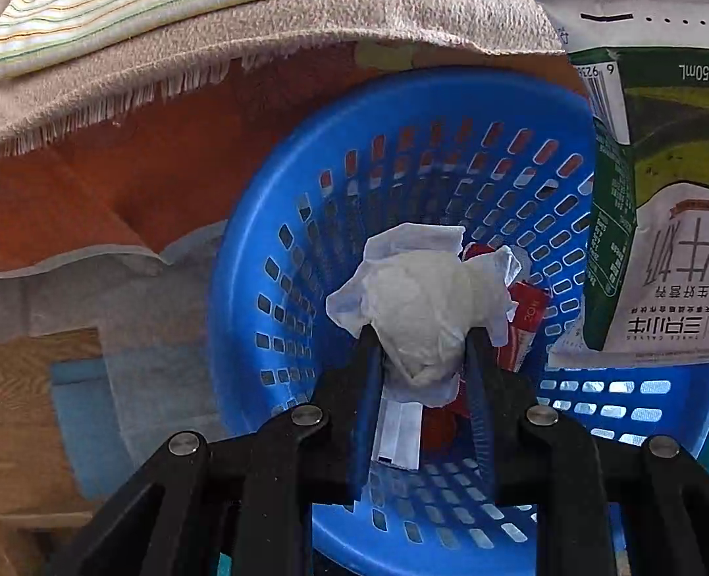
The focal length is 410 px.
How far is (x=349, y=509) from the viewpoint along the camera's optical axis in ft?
0.540

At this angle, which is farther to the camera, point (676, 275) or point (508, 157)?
point (508, 157)

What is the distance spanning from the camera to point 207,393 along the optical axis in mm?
379

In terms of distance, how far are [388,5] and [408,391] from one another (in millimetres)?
123

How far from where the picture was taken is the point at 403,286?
110 mm

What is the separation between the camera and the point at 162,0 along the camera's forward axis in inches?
4.11

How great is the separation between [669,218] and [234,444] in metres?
0.129

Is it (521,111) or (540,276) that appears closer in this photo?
(521,111)

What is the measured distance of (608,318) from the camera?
12.2 centimetres

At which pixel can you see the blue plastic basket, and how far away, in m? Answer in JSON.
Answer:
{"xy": [289, 242], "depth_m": 0.207}

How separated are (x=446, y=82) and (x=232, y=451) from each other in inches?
6.79

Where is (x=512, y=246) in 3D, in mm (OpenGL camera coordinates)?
(132, 34, -322)

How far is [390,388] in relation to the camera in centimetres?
11.3

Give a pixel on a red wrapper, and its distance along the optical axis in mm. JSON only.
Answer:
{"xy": [526, 321], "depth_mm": 311}

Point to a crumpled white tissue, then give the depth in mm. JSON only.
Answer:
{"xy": [427, 301], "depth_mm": 110}

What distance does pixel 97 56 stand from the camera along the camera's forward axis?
0.106 meters

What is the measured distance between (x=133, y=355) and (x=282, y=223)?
0.981ft

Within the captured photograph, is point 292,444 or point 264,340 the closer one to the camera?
point 292,444

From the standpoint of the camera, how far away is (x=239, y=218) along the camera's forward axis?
0.507ft

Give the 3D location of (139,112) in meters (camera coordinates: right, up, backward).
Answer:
(-0.092, 0.067, -0.140)
